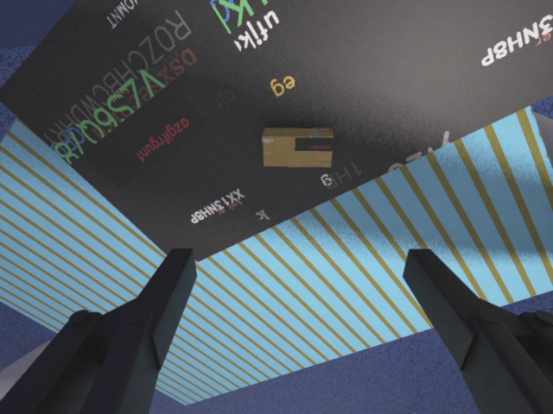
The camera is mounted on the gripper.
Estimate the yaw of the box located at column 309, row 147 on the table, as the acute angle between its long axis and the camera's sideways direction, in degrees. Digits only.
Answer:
2
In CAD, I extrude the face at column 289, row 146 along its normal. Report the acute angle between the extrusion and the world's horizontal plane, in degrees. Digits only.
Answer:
90
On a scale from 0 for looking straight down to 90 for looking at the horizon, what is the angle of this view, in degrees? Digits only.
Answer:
34
